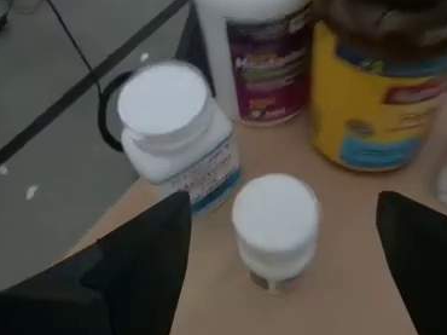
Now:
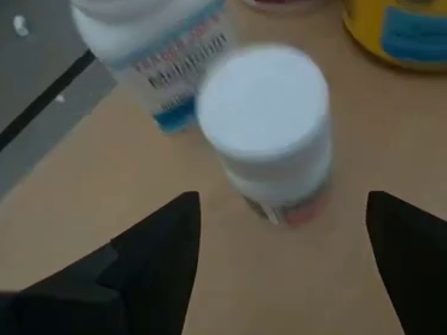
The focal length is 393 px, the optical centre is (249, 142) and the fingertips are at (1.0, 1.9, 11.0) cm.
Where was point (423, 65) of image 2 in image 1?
[369, 169]
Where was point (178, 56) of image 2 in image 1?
[199, 173]
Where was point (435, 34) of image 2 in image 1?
[375, 152]
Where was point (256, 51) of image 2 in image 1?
[267, 178]
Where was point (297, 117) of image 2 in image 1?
[300, 225]
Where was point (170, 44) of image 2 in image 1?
[196, 166]
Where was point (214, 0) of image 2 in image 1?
[227, 136]
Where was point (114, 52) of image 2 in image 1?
[158, 174]
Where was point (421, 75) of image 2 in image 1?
[367, 174]
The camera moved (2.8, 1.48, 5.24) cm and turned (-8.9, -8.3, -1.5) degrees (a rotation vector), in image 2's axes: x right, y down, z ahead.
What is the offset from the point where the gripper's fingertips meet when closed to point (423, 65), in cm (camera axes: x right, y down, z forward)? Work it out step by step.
Match in image 1: (369, 169)
Lens distortion: small
Corrected for the turn = (369, 169) rotated by (8.9, 8.3, 1.5) degrees = (435, 112)
Parallax in y = 112 − 65 = 47 px
Pixels from centre = 112 − 142 = -30 px
Depth = (focal length × move down − pixels from centre × move ahead) ÷ parallax = (393 × 1.48 − (-30) × 5.24) ÷ 47 = (581.64 − (-157.2)) ÷ 47 = 738.84 ÷ 47 = 15.7 cm
Right of the camera = (x − centre x) × depth ÷ focal length = (423 − 249) × 15.7 ÷ 393 = 7.0 cm
Down from the camera = (y − centre y) × depth ÷ focal length = (65 − 142) × 15.7 ÷ 393 = -3.1 cm
Offset = (right, down, depth) − fingertips = (7.0, -3.1, 15.7) − (1.0, 1.9, 11.0) = (6.0, -5.0, 4.7) cm
Between the fingers? no
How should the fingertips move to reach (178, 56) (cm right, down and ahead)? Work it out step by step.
Match in image 1: (199, 173)
Lens distortion: small
Corrected for the turn = (199, 173) rotated by (8.9, 8.3, 1.5) degrees = (256, 111)
Parallax in x = 256 − 178 = 78 px
Pixels from centre = 256 − 249 = 7 px
Depth = (focal length × move right − pixels from centre × move ahead) ÷ parallax = (393 × 2.8 − 7 × 5.24) ÷ 78 = (1100.4 − 36.68) ÷ 78 = 1063.72 ÷ 78 = 13.6 cm
Right of the camera = (x − centre x) × depth ÷ focal length = (178 − 249) × 13.6 ÷ 393 = -2.5 cm
Down from the camera = (y − centre y) × depth ÷ focal length = (56 − 142) × 13.6 ÷ 393 = -3.0 cm
Offset = (right, down, depth) − fingertips = (-2.5, -3.0, 13.6) − (1.0, 1.9, 11.0) = (-3.5, -4.9, 2.6) cm
Between the fingers? no
